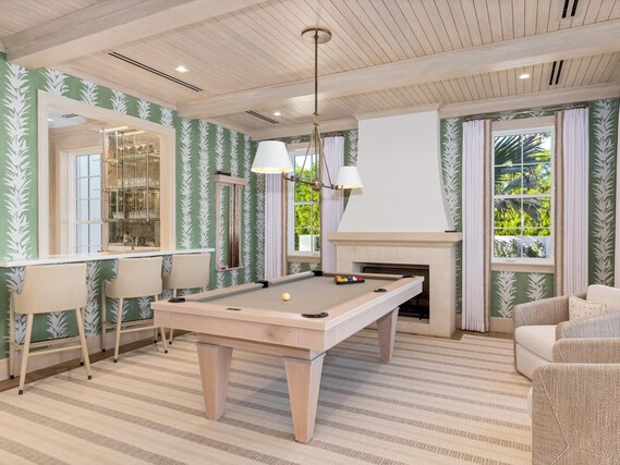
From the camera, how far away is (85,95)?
4.15m

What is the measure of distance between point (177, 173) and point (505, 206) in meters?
4.12

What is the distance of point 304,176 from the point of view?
6.45 meters

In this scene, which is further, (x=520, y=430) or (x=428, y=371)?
(x=428, y=371)

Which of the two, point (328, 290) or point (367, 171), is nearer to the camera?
point (328, 290)

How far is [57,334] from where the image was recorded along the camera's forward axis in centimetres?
394

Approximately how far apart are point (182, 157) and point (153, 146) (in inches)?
25.3

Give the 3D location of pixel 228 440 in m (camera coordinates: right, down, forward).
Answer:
(-0.48, 1.24, 2.47)

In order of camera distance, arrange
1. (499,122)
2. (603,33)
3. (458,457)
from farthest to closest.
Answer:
(499,122), (603,33), (458,457)

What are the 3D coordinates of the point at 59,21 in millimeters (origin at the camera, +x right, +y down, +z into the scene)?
(-1869, -1579, 3138)

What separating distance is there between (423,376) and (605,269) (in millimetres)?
2660

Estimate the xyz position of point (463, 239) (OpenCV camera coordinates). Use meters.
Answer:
(1.92, 0.08, 5.08)

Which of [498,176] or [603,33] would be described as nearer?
[603,33]

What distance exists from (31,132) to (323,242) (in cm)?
362

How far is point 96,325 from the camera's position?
4.28 meters

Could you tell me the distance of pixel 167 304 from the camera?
8.40 ft

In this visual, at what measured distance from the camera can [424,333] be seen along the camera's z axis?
4.93 m

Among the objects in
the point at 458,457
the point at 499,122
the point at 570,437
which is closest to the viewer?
the point at 570,437

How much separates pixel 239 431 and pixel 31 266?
2.10 meters

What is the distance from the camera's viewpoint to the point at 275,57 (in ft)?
12.2

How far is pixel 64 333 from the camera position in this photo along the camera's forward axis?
4.01 meters

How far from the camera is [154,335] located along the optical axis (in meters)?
4.84

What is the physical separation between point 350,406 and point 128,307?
114 inches
